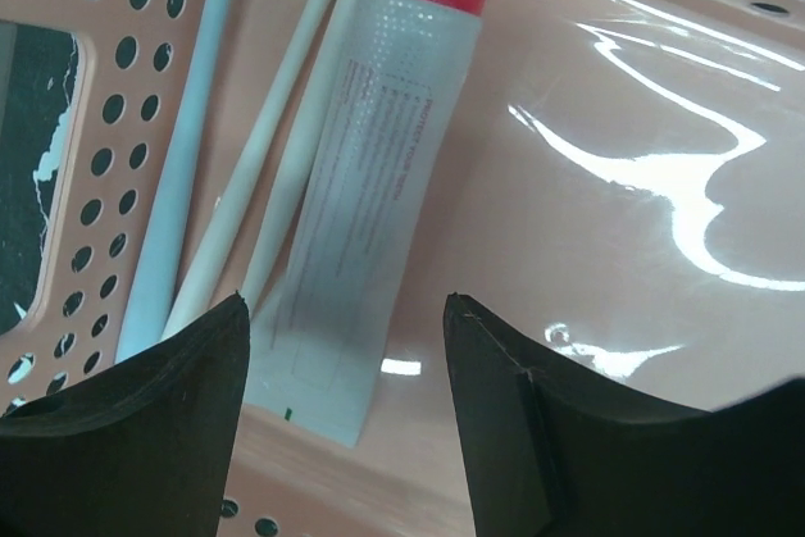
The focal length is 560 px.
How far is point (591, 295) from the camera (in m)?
0.163
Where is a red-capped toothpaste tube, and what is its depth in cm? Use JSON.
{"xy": [404, 63], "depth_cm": 12.9}
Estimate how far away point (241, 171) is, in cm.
16.8
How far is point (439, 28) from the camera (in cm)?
12.6
